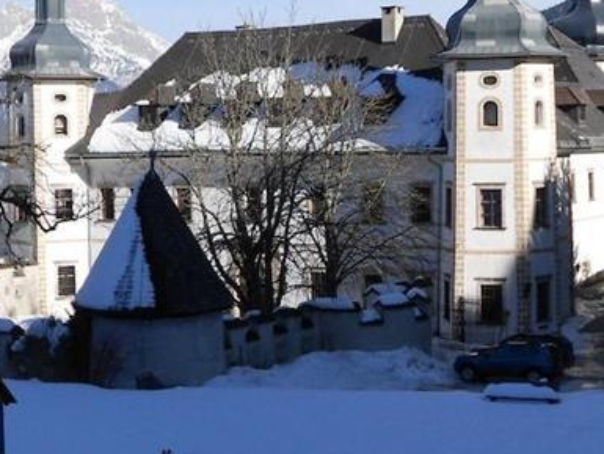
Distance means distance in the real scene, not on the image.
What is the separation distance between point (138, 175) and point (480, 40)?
13.3 meters

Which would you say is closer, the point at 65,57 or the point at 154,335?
the point at 154,335

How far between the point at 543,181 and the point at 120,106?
56.4 ft

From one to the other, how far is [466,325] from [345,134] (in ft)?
22.6

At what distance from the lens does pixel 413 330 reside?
28868 millimetres

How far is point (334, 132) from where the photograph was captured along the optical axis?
3529 centimetres

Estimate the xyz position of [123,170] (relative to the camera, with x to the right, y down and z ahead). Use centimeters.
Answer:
(-636, -201, 4385)

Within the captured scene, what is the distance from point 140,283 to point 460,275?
56.7 feet

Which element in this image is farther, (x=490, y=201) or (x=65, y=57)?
(x=65, y=57)

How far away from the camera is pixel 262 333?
25591mm

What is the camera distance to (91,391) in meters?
21.5

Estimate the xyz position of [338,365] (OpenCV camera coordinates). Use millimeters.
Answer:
(768, 2952, 26556)

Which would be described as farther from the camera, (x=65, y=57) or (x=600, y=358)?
(x=65, y=57)

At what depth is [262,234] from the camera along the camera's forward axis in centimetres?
3182

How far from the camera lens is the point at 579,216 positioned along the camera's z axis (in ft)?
152

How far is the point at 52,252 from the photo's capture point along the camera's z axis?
144ft

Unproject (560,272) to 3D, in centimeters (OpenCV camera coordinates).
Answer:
(794, 140, 3852)

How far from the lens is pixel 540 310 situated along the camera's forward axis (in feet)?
124

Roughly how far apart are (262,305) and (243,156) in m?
4.92

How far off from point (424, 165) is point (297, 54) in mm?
7696

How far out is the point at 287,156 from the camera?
111ft

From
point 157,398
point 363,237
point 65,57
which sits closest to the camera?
point 157,398

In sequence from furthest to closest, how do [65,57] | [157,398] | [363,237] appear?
[65,57], [363,237], [157,398]
